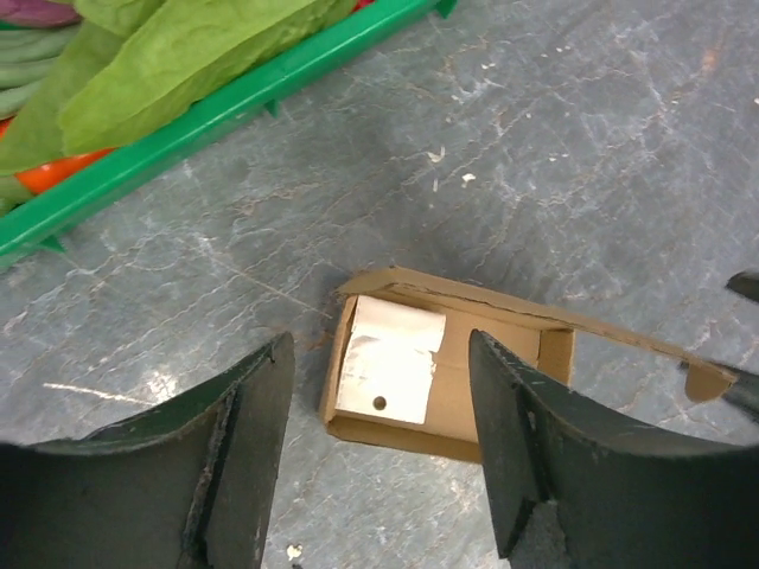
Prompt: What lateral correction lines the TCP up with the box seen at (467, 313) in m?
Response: 0.052 m to the right

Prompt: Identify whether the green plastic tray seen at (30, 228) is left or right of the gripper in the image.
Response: left

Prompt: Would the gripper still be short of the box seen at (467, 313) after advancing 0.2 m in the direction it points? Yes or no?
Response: no

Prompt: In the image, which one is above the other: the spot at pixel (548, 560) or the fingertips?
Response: the fingertips

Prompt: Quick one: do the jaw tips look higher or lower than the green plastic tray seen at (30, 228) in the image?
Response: lower

